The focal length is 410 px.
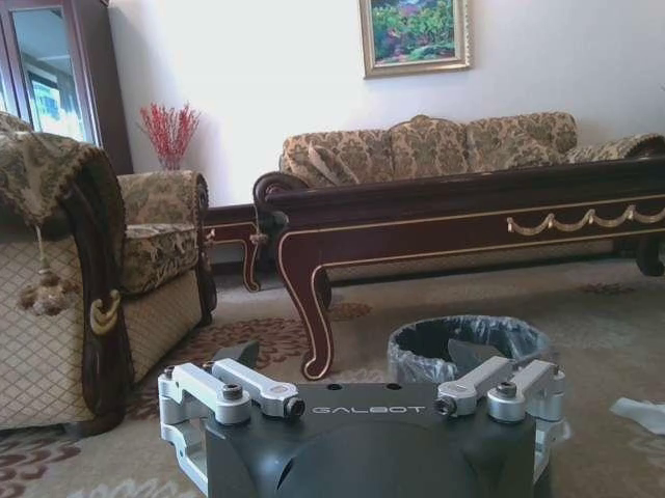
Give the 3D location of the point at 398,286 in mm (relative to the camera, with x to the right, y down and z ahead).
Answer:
(339, 171, 2161)

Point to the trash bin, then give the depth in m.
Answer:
[416, 363], 0.527 m

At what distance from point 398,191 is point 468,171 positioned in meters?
1.86

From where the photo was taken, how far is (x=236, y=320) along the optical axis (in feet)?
5.91

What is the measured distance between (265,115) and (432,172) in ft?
4.26

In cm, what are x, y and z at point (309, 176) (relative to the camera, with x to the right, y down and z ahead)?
(-14.2, -44.3, 233.2)

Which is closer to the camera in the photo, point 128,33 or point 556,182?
point 556,182

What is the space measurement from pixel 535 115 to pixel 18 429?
315.2 cm

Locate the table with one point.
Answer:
(458, 219)

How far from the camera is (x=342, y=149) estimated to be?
108.31 inches

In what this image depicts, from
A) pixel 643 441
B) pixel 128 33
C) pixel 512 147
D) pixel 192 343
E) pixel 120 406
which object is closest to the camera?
pixel 643 441

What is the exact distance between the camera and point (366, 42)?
2.97 meters

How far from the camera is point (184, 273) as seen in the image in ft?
5.00

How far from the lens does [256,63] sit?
2.98 m

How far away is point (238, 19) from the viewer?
294.2 cm

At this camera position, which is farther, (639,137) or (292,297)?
(639,137)

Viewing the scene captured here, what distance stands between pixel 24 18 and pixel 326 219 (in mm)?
2780

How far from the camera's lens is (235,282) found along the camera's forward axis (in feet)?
8.93

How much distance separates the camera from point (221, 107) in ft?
9.88
